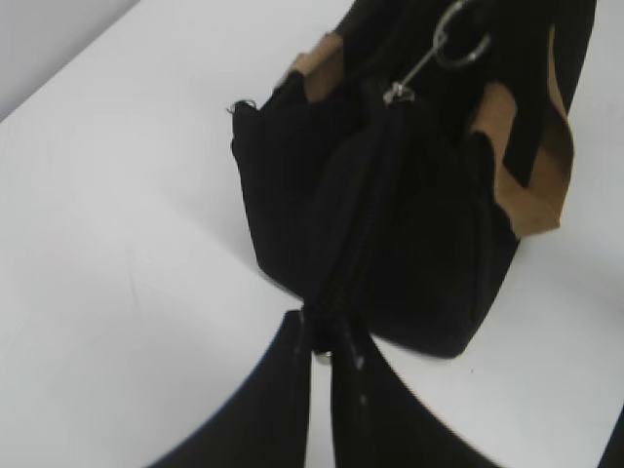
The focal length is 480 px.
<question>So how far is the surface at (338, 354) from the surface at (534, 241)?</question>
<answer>29.6cm</answer>
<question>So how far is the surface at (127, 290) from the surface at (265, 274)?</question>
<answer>11.2cm</answer>
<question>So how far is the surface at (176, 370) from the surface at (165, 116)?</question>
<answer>24.0cm</answer>
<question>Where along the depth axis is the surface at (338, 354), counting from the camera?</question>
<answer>9.6cm</answer>
